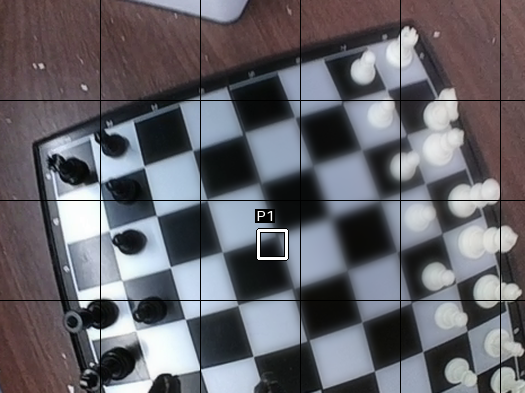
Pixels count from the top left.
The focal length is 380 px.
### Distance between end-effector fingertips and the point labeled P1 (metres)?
About 0.126 m

